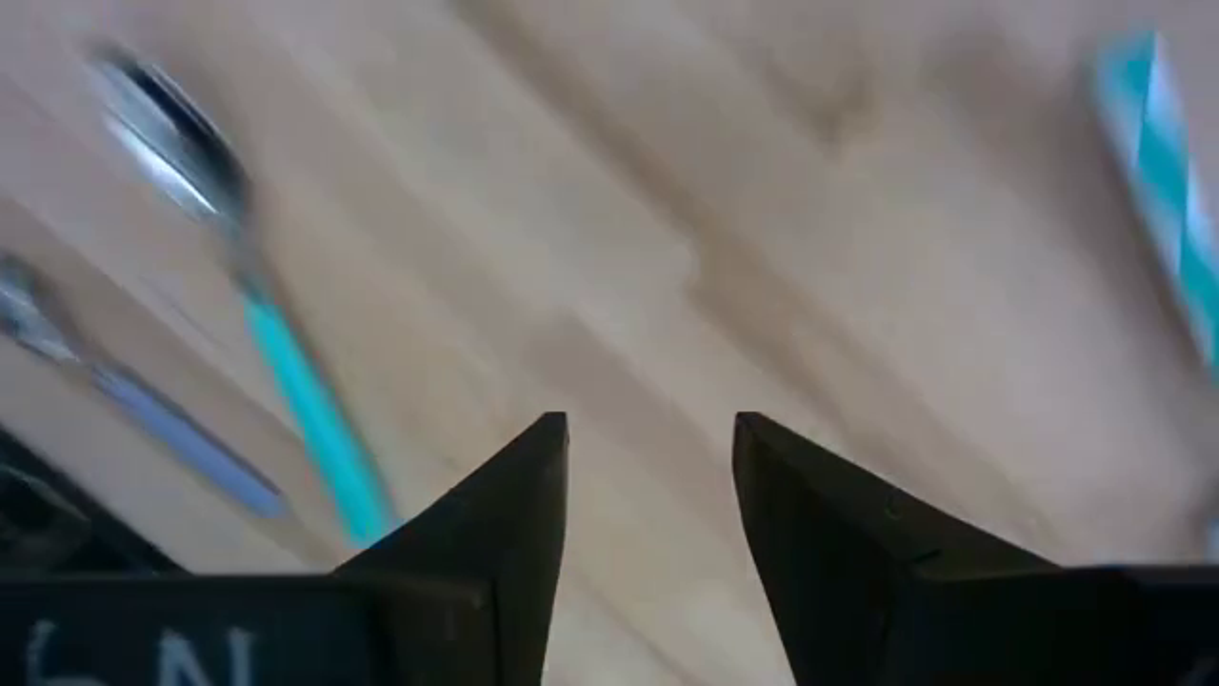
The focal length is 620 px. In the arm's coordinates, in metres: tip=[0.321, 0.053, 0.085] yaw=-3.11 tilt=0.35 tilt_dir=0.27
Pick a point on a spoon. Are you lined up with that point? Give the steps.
Spoon: at (159, 124)
Spot straight below the gripper: (739, 286)
Error right in the image ≈ -0.197 m
Error up in the image ≈ 0.040 m
Image right, in the arm's axes = (cos(yaw), sin(yaw)) = (cos(-3.11), sin(-3.11)) = (-1.000, -0.032)
Image up, in the arm's axes = (-sin(yaw), cos(yaw)) = (0.032, -1.000)
Move = error right × image right + error up × image up = -0.197 × (-1.000, -0.032) + 0.040 × (0.032, -1.000) = (0.198, -0.034) m
New position = tip + move = (0.321, 0.053) + (0.198, -0.034) = (0.519, 0.019) m
Distance to move = √(0.198² + (-0.034)²) = 0.201 m
Lined up (within 0.02 m)? 0.201 ≥ 0.02, so no
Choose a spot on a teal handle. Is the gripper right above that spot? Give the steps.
Teal handle: at (336, 448)
Spot straight below the gripper: (739, 286)
Error right in the image ≈ -0.148 m
Error up in the image ≈ -0.080 m
Image right, in the arm's axes = (cos(yaw), sin(yaw)) = (cos(-3.11), sin(-3.11)) = (-1.000, -0.032)
Image up, in the arm's axes = (-sin(yaw), cos(yaw)) = (0.032, -1.000)
Move = error right × image right + error up × image up = -0.148 × (-1.000, -0.032) + (-0.080) × (0.032, -1.000) = (0.145, 0.085) m
New position = tip + move = (0.321, 0.053) + (0.145, 0.085) = (0.466, 0.138) m
Distance to move = √(0.145² + 0.085²) = 0.168 m
Lined up (within 0.02 m)? 0.168 ≥ 0.02, so no
